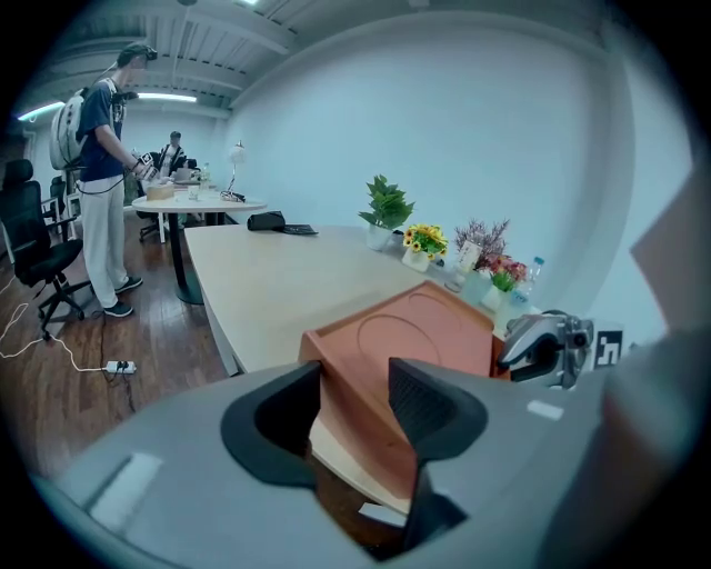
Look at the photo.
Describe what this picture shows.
A wide-angle view from a gripper shows an orange-brown tray-like object at the edge of a pale table with potted plants and flowers, with people and office chairs in the room behind.
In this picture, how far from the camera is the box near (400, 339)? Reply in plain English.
Looks like 14.8 cm.
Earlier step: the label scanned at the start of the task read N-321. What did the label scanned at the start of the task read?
N-321
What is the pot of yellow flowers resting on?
The pot of yellow flowers is on the pale table.
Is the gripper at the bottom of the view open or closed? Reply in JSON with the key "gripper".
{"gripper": "open"}
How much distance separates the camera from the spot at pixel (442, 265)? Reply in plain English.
Roughly 77.8 cm from the viewpoint.
